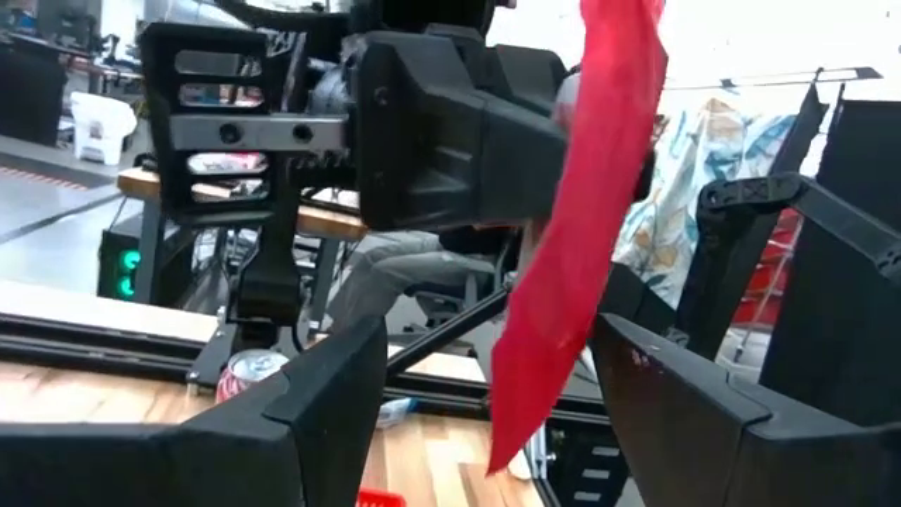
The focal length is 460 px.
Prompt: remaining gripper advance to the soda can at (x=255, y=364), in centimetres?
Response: about 26 cm

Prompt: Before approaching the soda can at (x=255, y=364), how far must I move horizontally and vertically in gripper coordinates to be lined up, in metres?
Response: left 0.19 m; down 0.18 m

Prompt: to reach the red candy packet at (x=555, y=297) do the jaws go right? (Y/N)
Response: Y

